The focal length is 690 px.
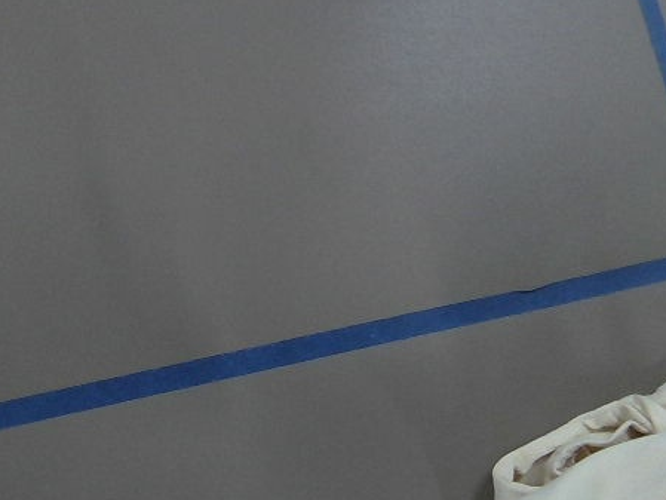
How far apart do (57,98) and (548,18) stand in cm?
21.9

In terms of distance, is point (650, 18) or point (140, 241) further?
point (650, 18)

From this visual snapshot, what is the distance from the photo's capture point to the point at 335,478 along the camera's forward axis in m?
0.272

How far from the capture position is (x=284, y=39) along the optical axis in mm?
298

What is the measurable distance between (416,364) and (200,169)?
0.119 metres

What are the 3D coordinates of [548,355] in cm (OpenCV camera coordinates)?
(9.1, 4.5, 29.1)

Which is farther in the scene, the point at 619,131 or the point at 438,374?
the point at 619,131

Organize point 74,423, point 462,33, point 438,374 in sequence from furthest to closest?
point 462,33, point 438,374, point 74,423

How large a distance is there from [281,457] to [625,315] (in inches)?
6.26

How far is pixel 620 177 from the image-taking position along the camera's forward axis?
30.8cm

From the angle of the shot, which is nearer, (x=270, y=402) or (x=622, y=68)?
(x=270, y=402)

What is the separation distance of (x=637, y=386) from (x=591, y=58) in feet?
0.488

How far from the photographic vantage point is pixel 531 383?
28.8 cm

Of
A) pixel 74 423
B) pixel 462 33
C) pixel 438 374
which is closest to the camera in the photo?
pixel 74 423

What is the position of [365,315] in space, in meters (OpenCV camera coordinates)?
(0.013, 0.027, 0.284)

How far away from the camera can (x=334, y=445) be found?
0.274m

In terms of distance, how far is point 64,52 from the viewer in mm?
286

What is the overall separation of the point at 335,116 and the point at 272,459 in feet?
0.471

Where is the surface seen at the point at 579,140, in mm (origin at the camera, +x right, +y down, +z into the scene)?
(111, -49, 308)

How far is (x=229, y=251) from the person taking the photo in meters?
0.281

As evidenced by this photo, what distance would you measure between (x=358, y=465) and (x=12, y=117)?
0.196 meters

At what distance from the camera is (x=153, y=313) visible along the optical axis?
0.898ft

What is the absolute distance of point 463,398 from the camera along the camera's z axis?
28.4cm
